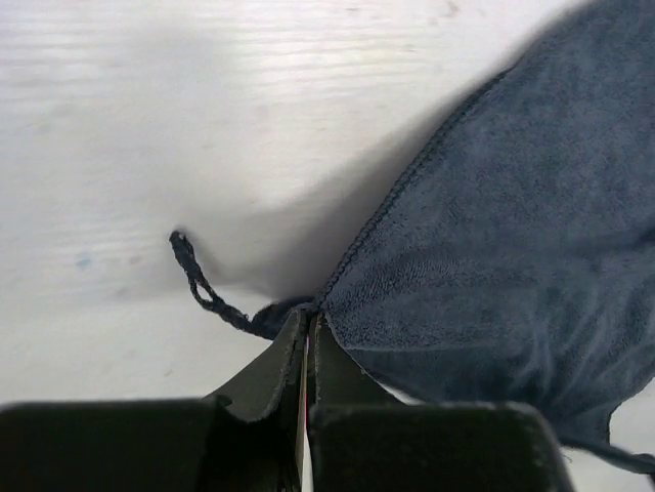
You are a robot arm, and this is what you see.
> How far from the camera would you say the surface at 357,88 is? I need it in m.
About 0.162m from the camera.
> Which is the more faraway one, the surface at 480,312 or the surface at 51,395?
The surface at 480,312, I'd say.
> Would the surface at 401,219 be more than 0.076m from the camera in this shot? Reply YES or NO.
YES.
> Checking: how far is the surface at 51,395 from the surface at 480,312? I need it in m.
Roughly 0.204m in a straight line.
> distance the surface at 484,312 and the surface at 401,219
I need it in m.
Straight line: 0.073m.
